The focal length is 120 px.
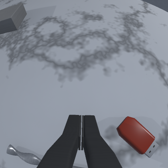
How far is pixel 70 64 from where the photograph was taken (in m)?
0.13

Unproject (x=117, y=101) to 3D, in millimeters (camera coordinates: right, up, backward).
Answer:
(32, -17, -111)

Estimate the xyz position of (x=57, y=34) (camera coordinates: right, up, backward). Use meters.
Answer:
(-0.037, 0.070, -0.157)

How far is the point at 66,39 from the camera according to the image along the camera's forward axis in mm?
152

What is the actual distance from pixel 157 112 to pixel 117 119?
45 mm

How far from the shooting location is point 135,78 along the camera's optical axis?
0.12 metres

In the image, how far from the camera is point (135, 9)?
193mm

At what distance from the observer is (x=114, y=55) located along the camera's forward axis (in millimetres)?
137

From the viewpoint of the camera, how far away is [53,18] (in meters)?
0.18

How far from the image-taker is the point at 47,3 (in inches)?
8.40

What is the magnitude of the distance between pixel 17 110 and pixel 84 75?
0.265 feet

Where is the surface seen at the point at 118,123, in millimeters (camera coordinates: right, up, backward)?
(32, -36, -102)

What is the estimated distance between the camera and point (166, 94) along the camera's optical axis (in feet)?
0.37

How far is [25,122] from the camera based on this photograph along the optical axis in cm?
10.4
